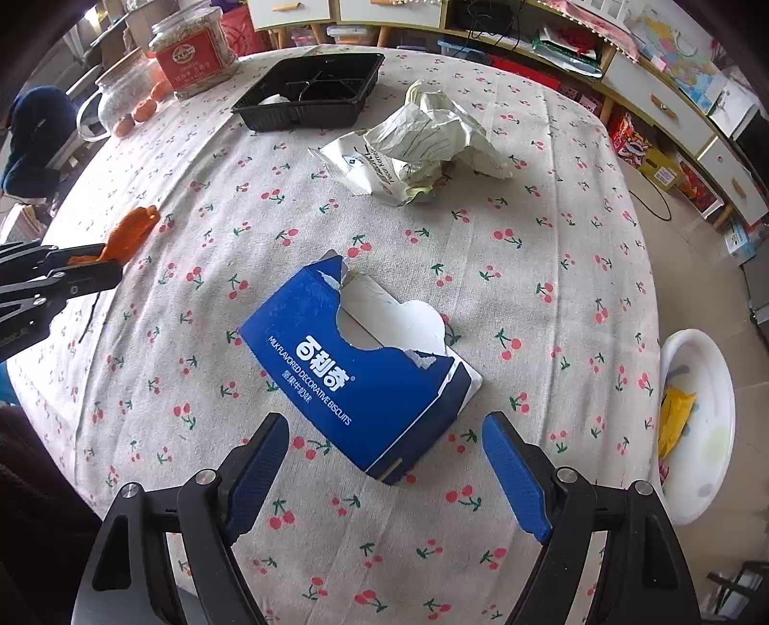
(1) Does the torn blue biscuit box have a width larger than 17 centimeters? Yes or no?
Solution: no
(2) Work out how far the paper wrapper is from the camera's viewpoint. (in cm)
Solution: roughly 16.0 centimeters
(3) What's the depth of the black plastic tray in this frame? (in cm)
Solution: roughly 19.3 centimeters
